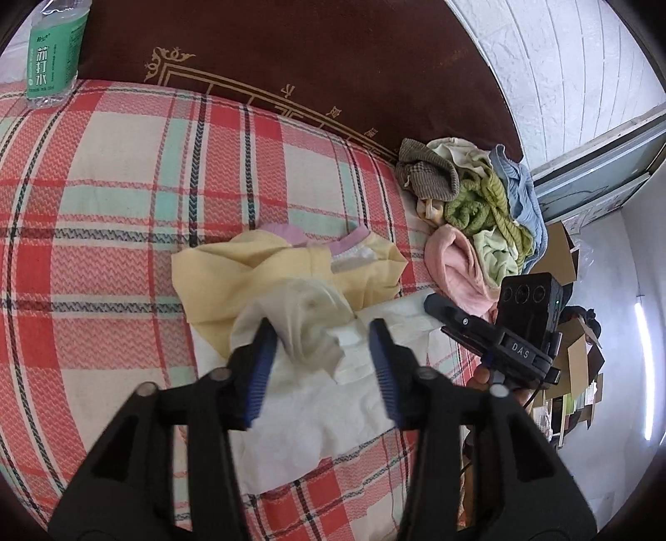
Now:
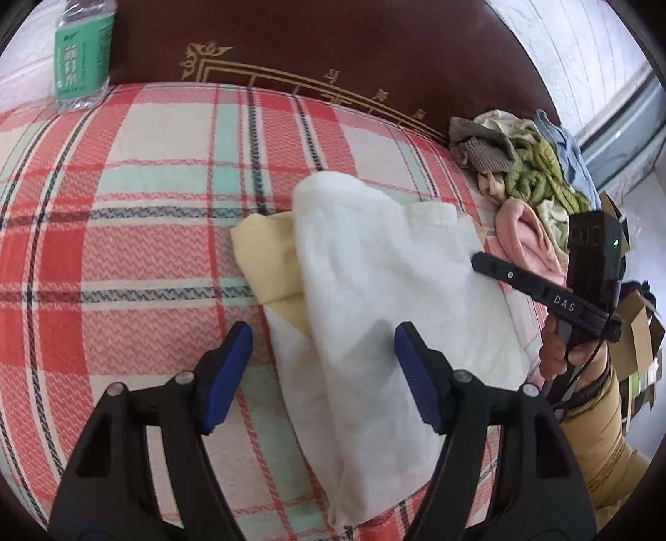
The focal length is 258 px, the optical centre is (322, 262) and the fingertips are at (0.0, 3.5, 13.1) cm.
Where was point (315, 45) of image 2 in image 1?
[276, 60]
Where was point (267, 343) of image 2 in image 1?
[189, 350]
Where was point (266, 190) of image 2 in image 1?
[199, 216]
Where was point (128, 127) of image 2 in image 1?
[88, 140]
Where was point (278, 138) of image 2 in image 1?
[219, 161]
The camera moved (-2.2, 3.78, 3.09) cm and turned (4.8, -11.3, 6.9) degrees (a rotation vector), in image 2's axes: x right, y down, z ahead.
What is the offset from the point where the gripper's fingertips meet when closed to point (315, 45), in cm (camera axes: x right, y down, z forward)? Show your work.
In image 1: (276, 60)
Lens distortion: too large to triangulate
Depth by eye ≈ 19.3 cm
Right of the camera ≈ -0.7 cm
Down from the camera ≈ -22.2 cm
Offset = (right, down, depth) - fingertips = (-0.7, -22.2, 19.3) - (0.0, 3.5, 13.1) = (-0.7, -25.7, 6.2) cm
Between the fingers? no
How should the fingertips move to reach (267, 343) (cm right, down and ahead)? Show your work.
In image 1: (189, 350)
Lens distortion: too large to triangulate
Depth by eye ≈ 12.3 cm
Right of the camera ≈ -2.8 cm
Down from the camera ≈ 4.1 cm
Offset = (right, down, depth) - fingertips = (-2.8, 4.1, 12.3) - (0.0, 3.5, 13.1) = (-2.8, 0.6, -0.8) cm
Between the fingers? maybe
